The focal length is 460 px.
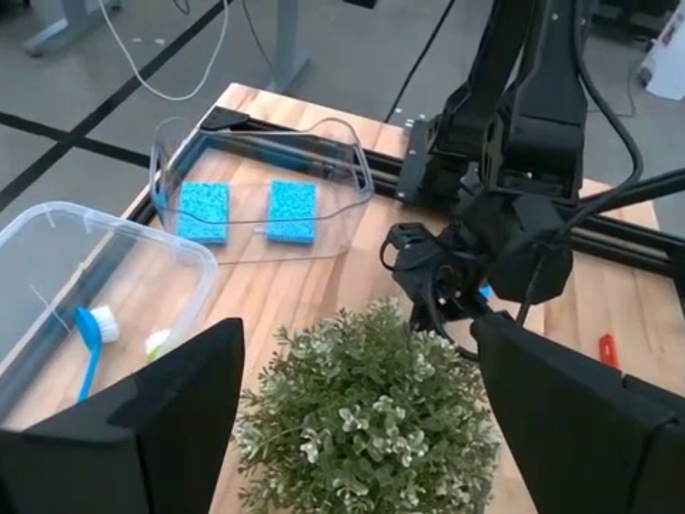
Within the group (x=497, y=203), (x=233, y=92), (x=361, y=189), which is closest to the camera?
(x=497, y=203)

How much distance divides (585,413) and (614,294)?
26.23 inches

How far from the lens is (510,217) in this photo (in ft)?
1.26

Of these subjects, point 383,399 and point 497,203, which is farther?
point 497,203

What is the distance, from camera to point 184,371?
0.07 metres

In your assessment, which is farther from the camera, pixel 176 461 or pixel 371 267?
pixel 371 267

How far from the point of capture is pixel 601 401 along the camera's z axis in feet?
0.23

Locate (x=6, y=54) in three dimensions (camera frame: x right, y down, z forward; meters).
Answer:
(-1.663, -0.999, 2.201)

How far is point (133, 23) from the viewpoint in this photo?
2.58m

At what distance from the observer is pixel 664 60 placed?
9.397 feet

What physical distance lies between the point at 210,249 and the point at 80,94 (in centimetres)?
198.5

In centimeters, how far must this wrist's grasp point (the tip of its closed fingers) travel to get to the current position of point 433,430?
19.7

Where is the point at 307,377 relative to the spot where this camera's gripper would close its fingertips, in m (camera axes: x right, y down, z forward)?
(-0.030, 0.062, 0.204)

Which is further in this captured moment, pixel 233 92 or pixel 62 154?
pixel 62 154

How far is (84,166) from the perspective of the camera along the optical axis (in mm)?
1801

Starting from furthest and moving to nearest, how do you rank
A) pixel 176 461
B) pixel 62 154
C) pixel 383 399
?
pixel 62 154 > pixel 383 399 > pixel 176 461

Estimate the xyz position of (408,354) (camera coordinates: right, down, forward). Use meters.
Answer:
(0.042, 0.063, 0.299)

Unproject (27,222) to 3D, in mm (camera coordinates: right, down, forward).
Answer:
(-277, -31, 393)

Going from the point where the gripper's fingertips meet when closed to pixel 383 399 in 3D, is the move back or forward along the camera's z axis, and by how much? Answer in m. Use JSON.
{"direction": "forward", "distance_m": 0.147}

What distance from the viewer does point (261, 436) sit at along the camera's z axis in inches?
11.72

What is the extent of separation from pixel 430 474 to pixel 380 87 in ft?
8.09

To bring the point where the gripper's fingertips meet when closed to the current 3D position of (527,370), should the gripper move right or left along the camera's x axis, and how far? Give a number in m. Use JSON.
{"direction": "right", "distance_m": 0.029}

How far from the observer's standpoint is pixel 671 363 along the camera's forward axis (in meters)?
0.59

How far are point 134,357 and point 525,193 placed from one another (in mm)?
415

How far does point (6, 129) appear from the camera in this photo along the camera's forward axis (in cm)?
186.6

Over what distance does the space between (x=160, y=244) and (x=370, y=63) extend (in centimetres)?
253.1

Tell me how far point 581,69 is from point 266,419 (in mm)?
373
